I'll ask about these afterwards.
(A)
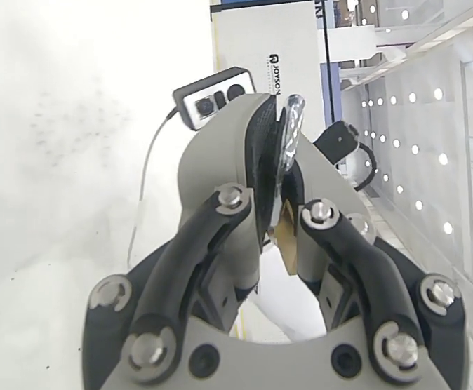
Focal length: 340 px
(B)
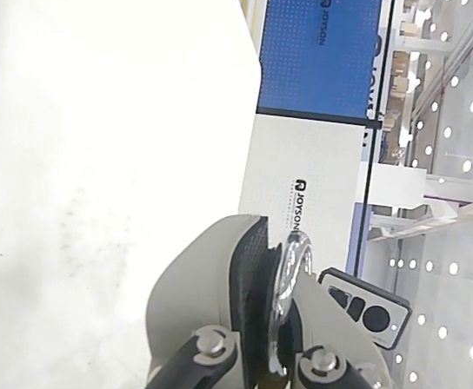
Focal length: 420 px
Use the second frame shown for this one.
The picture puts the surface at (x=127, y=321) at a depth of 0.38 meters.
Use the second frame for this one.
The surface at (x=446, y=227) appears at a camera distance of 6.20 meters.
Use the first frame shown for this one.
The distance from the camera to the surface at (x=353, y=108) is 6.41 meters.
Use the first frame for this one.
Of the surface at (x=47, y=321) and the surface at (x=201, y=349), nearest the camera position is the surface at (x=201, y=349).
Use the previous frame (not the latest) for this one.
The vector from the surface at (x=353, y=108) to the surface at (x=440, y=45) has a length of 2.01 meters.
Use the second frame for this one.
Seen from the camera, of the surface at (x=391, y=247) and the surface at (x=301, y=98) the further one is the surface at (x=391, y=247).
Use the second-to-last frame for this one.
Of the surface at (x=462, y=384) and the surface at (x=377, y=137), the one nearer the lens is the surface at (x=462, y=384).
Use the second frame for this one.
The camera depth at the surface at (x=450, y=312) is 5.90 meters.
